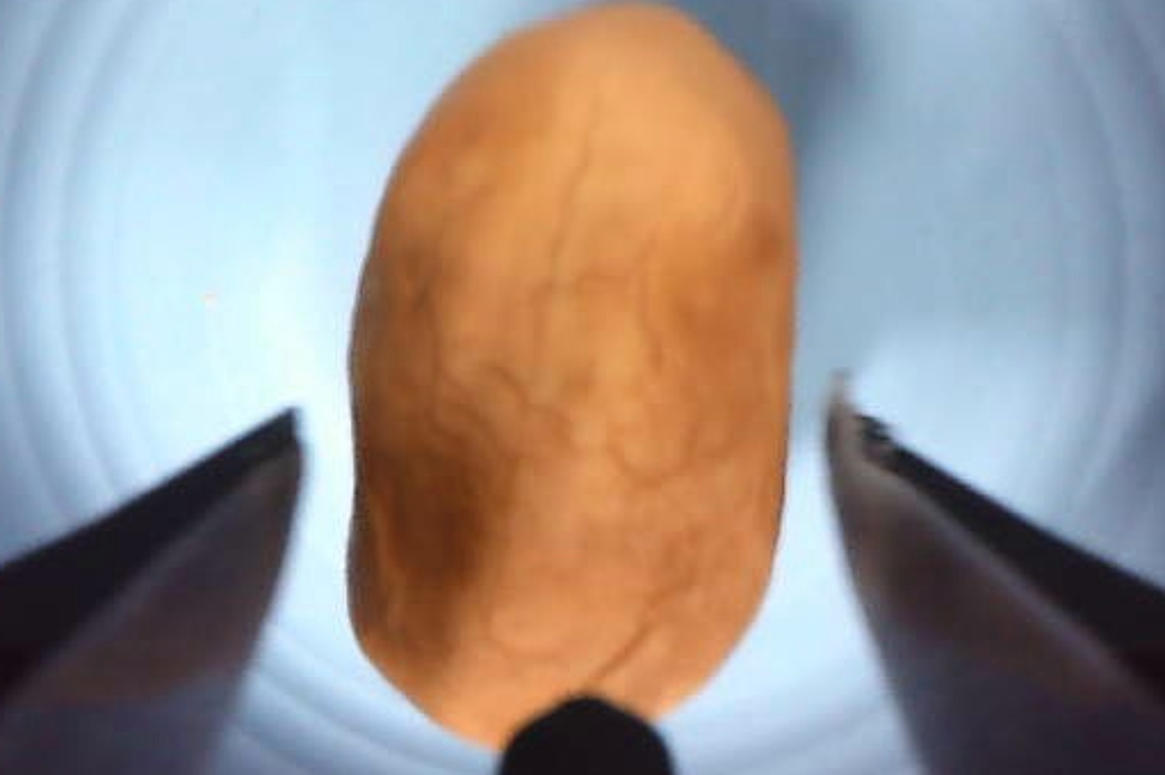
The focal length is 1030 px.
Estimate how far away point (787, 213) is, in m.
0.113
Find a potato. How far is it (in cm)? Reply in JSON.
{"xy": [575, 470], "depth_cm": 10.4}
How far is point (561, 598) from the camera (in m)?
0.107
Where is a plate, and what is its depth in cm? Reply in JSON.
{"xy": [99, 149], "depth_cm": 15.7}
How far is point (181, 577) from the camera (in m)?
0.096
